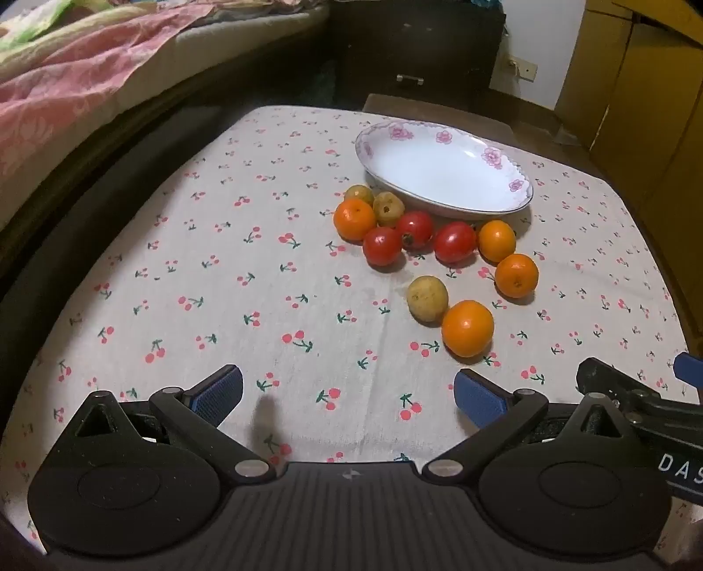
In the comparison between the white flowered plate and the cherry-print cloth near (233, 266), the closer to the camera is the cherry-print cloth.
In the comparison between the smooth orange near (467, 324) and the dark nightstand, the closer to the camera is the smooth orange.
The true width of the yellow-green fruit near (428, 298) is 27mm.
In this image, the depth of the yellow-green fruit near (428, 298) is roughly 202mm.
